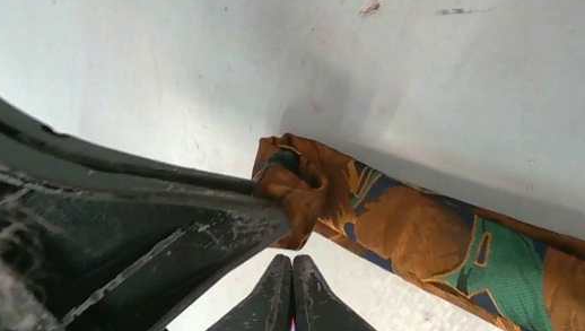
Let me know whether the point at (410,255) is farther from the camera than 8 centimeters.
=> Yep
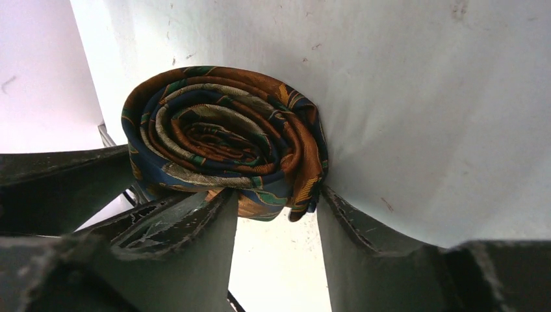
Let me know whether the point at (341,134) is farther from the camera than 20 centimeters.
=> Nope
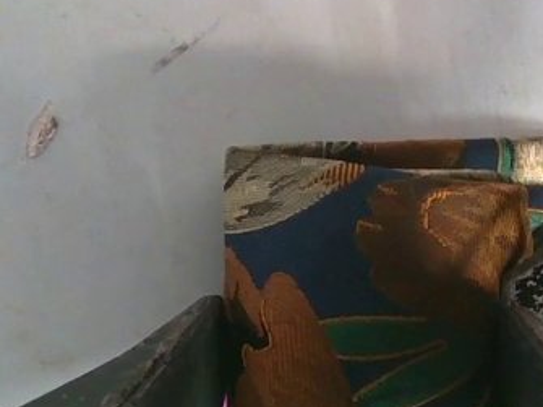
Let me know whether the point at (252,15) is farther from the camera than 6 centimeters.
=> Yep
